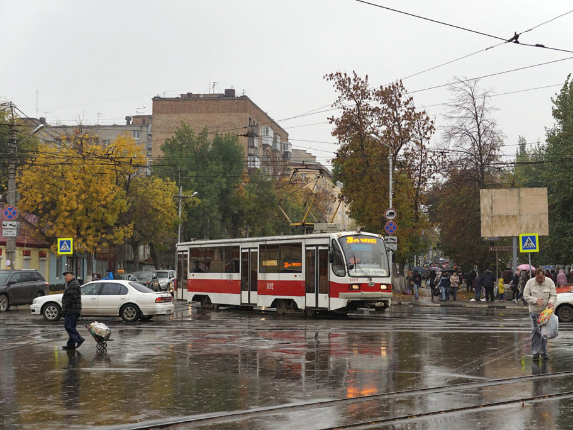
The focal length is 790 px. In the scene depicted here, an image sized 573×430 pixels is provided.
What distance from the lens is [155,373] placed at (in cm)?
1280

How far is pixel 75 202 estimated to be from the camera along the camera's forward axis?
4815cm

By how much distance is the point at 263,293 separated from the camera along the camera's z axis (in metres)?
29.1

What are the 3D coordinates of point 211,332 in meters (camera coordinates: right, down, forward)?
(-1.97, 3.10, 20.81)

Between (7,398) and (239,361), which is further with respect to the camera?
(239,361)

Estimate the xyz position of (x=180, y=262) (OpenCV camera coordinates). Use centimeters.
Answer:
(-458, 207, 3421)

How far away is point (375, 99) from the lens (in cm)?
4676

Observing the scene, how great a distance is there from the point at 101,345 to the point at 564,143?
134 feet

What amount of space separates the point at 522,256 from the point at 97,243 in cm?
3433

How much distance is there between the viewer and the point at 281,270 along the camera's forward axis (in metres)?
28.2

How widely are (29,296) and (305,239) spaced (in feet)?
42.9

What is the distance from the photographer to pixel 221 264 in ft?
103

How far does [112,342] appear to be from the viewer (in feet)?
60.0

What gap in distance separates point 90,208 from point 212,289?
784 inches

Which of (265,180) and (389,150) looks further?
(265,180)

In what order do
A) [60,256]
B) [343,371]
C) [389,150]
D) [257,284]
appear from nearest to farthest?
1. [343,371]
2. [257,284]
3. [389,150]
4. [60,256]

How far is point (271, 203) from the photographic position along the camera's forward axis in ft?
242

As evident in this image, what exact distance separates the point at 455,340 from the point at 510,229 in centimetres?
2234

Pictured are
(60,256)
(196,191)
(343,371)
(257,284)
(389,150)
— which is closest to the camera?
(343,371)

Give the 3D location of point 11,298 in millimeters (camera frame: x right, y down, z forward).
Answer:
(-11172, 3400, 32112)

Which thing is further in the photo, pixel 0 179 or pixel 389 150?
pixel 0 179

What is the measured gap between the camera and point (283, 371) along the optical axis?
1298 cm

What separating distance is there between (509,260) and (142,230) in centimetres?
2876
